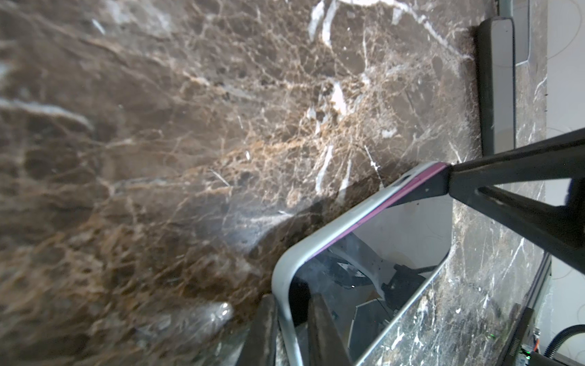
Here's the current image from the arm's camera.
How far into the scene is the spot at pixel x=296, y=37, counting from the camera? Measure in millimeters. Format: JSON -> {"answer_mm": 100}
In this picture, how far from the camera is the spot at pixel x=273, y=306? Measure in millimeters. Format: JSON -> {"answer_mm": 86}
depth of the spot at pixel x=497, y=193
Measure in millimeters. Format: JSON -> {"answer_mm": 148}
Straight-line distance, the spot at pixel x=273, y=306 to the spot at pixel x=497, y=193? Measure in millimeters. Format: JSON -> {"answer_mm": 155}
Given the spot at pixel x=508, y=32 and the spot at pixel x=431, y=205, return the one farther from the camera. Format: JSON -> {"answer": "spot at pixel x=508, y=32"}
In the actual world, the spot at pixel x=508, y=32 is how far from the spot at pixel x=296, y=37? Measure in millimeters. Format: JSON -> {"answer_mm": 264}
